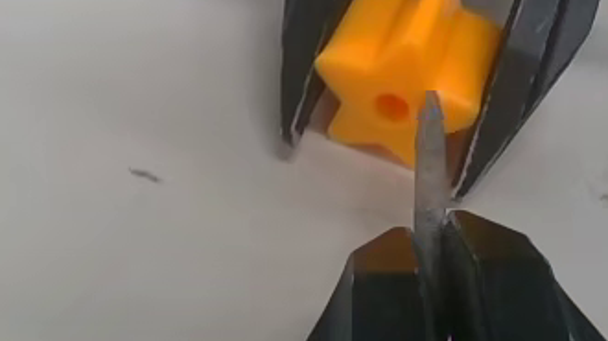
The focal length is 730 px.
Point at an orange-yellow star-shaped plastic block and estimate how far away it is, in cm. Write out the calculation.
Location: (404, 80)
Edge pixels: (343, 21), (480, 105)
Size in pixels = √((480 − 343)² + (105 − 21)²) = 161 px
True size ≈ 3.2 cm
Distance = focal length × true size ÷ size in pixels = 730 × 3.2 ÷ 161 = 14.5 cm
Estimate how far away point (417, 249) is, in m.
0.091
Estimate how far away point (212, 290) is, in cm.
13.1
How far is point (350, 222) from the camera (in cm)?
14.4
